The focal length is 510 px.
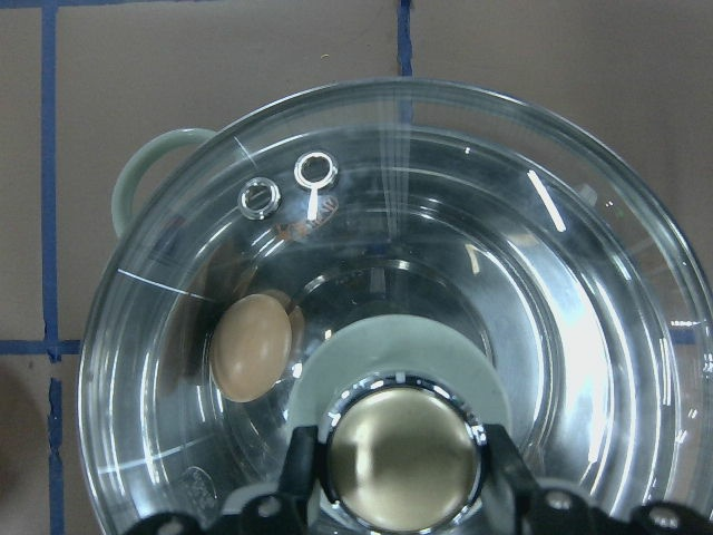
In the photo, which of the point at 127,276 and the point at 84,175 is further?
the point at 84,175

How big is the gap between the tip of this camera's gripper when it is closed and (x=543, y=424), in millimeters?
126

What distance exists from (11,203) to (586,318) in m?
0.36

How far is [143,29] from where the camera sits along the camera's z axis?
34.7 cm

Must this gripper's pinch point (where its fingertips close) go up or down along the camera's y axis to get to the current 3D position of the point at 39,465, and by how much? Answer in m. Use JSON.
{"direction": "down", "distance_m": 0.076}

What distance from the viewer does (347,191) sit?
0.23 metres

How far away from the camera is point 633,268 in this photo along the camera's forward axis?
200mm

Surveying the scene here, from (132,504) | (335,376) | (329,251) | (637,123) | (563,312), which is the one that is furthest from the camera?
(637,123)

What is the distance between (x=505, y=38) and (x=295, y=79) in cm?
14.2

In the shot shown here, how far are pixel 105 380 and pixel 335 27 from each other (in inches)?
10.37

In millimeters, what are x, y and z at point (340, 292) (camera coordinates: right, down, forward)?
(-12, 15, 279)

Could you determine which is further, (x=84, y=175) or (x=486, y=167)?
(x=84, y=175)

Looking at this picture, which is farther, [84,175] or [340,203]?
[84,175]

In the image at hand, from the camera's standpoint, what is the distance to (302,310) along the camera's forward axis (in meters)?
0.28

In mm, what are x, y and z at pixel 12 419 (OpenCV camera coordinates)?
(-237, 105, 346)

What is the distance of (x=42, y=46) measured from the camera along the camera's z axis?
0.35m

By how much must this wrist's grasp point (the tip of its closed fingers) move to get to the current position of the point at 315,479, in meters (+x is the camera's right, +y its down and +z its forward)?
(-0.024, -0.001, -0.020)

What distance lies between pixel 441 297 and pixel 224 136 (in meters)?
0.14

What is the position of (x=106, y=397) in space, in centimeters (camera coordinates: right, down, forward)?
(-9.9, 5.1, 19.8)

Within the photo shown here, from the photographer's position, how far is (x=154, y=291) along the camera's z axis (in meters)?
0.21

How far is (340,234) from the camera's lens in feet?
0.84

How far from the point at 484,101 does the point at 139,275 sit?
148mm

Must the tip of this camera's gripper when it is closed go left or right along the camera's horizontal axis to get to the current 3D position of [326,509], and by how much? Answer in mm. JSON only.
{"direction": "left", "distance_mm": 21}

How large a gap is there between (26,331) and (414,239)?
27.5 cm

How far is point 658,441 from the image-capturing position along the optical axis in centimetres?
20.8

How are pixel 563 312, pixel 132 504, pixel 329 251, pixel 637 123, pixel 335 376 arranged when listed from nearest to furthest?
pixel 335 376 → pixel 132 504 → pixel 563 312 → pixel 329 251 → pixel 637 123

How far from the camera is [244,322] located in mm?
266
